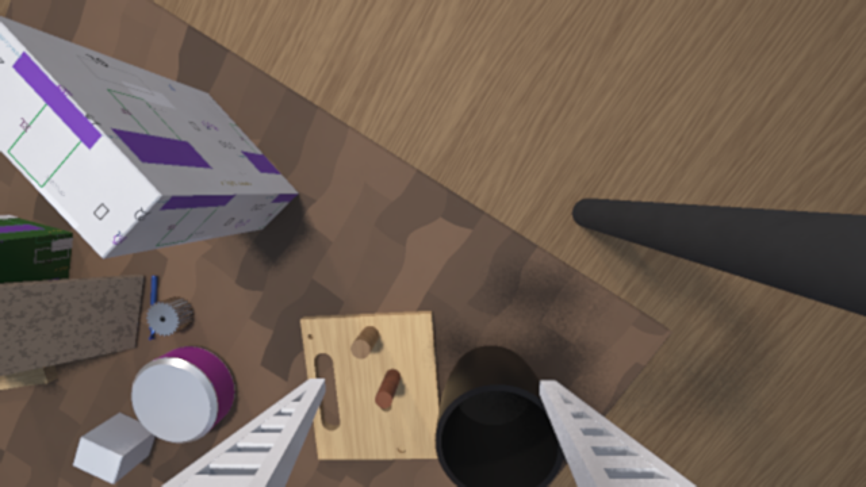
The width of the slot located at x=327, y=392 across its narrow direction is 19 mm.
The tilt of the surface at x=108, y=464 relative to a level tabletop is 0 deg.
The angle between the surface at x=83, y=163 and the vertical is 90 deg.
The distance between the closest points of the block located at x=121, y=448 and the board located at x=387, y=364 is 174 mm.
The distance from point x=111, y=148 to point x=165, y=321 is 221 mm.
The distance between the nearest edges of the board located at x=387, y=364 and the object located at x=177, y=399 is 78 mm.
